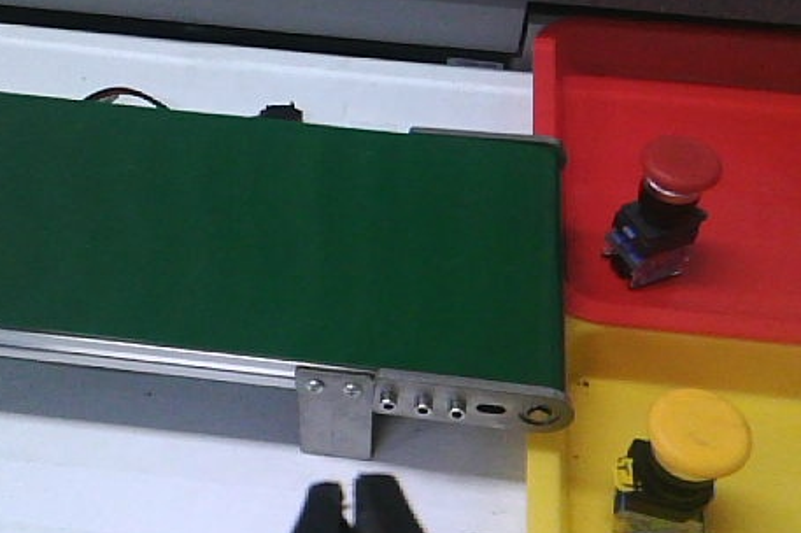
Operator: Could the gripper sweep through the whole right half of the photo and hit the yellow button @ (x=700, y=437)?
Robot: yes
Operator: Ignoring the half of the frame that the red button @ (x=680, y=165) is missing from, which half remains to look at, right or left?
Robot: right
Operator: Cutting the print down the middle and keeping only the left piece, would you still have most of the red button @ (x=680, y=165)?
Robot: no
